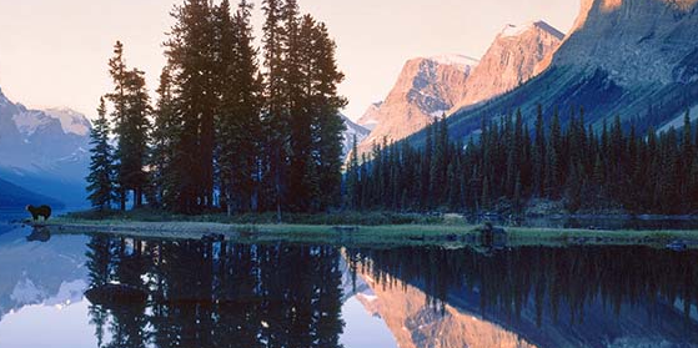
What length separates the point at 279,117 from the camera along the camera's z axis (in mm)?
75470

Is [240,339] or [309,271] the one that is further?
[309,271]

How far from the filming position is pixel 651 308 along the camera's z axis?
1262 inches

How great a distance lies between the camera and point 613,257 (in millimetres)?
57066

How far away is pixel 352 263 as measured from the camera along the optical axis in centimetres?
4873

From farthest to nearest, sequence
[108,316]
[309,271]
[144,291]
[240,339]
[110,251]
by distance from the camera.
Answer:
[110,251], [309,271], [144,291], [108,316], [240,339]

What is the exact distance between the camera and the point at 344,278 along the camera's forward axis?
40261 mm

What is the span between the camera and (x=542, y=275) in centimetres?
4367

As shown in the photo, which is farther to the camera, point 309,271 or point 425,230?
point 425,230

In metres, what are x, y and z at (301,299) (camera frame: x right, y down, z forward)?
(-1.78, 4.68, 31.55)

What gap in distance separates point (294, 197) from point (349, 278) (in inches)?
1551

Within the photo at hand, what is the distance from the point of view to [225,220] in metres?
73.4

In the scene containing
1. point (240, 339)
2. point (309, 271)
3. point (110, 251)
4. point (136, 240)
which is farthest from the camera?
point (136, 240)

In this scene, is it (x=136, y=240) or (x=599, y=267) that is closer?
(x=599, y=267)

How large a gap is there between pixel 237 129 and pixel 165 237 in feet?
37.4

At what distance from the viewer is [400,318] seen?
2875 centimetres

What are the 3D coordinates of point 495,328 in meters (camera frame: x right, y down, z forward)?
(4.53, 4.84, 27.09)

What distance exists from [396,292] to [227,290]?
7.14m

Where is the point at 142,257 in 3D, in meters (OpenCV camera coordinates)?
(-12.27, 4.99, 49.86)

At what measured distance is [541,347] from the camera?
23.9m

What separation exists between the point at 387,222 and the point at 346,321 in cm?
5170

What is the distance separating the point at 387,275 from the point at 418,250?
750 inches

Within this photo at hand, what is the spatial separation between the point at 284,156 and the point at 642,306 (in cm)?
4681
